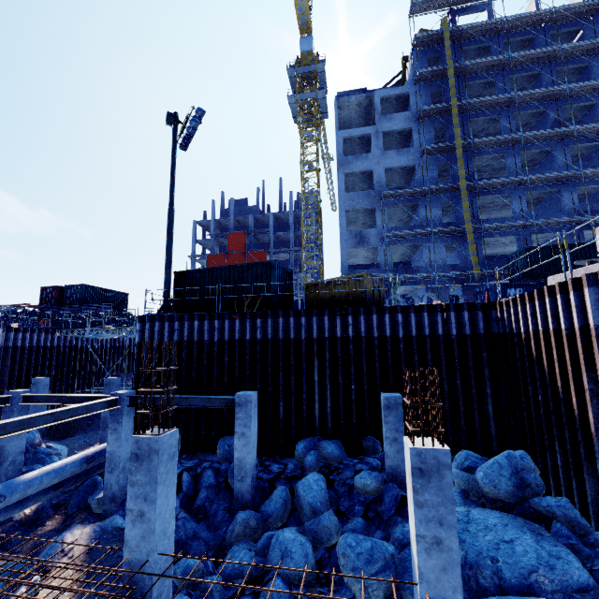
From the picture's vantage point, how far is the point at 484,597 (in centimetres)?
551

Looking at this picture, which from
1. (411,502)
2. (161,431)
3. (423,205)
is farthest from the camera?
(423,205)

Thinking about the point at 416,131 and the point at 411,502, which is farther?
the point at 416,131

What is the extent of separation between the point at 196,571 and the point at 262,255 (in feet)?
163

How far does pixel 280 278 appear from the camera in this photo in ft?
49.8

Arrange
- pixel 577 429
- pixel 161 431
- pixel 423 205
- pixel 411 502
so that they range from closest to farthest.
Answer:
pixel 411 502 → pixel 161 431 → pixel 577 429 → pixel 423 205

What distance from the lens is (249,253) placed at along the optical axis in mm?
54969

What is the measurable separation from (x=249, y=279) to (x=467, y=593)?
41.7 feet

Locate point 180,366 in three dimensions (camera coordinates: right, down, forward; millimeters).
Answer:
(-5494, 3081, 13789)

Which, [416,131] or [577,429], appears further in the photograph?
[416,131]

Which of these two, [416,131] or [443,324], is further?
[416,131]

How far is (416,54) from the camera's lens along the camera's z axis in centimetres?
3092

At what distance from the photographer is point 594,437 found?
7047 mm

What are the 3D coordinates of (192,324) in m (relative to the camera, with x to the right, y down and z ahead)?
(-5.01, 1.16, 13.99)

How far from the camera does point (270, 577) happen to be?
7250 millimetres

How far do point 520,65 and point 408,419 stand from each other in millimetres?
38716

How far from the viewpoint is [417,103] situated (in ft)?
98.8

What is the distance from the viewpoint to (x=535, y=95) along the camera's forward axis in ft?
88.8

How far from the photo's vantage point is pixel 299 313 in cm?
1313

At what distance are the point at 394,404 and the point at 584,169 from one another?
29.2 m

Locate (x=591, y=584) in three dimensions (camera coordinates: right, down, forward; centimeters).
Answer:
(513, 500, 525)

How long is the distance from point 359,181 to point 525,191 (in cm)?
1533

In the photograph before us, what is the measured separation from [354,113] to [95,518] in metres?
39.4
